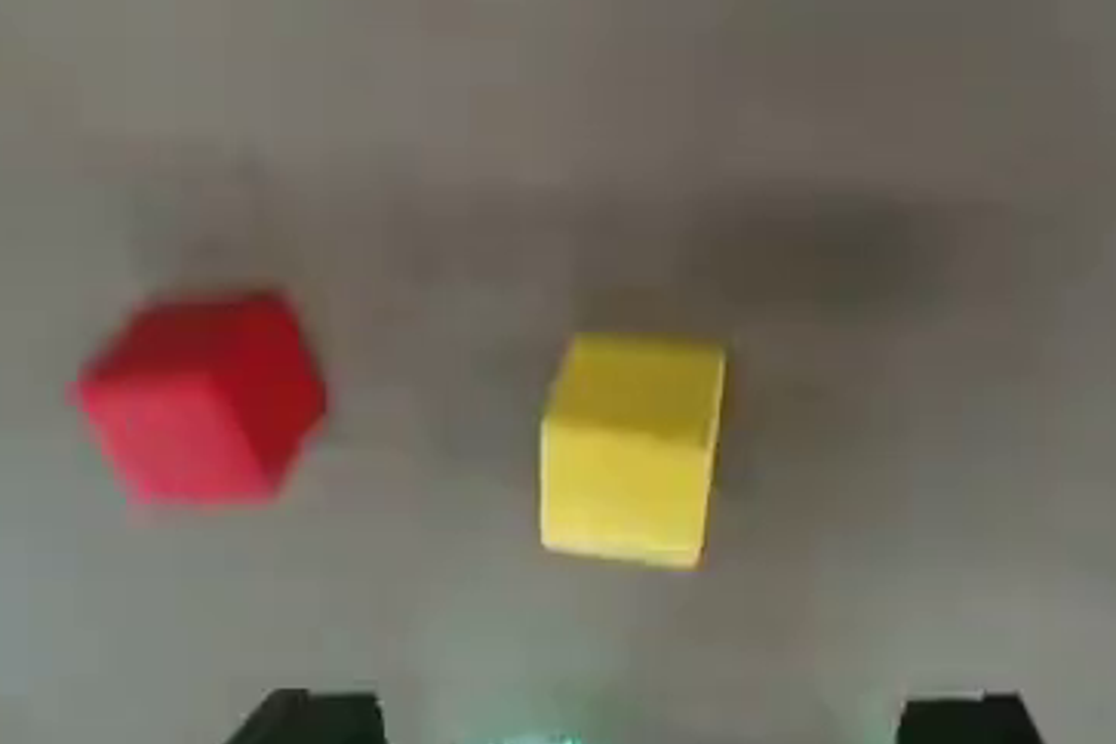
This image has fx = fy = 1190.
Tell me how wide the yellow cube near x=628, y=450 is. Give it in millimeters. About 52 millimeters
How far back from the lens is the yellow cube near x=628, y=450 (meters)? About 0.338 meters
